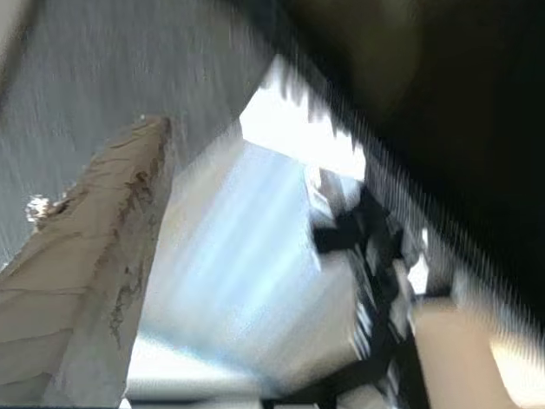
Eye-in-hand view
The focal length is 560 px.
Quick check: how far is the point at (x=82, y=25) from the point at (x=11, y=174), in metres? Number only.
0.241
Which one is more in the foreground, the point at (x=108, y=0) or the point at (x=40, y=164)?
point at (x=108, y=0)
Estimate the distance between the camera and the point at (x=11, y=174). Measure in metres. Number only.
0.792
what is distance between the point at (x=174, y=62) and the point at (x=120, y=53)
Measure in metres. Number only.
0.069
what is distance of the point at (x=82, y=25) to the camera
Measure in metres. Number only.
0.683
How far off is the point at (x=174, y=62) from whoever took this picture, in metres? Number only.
0.694
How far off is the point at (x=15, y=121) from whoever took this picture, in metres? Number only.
0.751
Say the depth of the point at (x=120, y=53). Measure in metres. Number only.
0.699
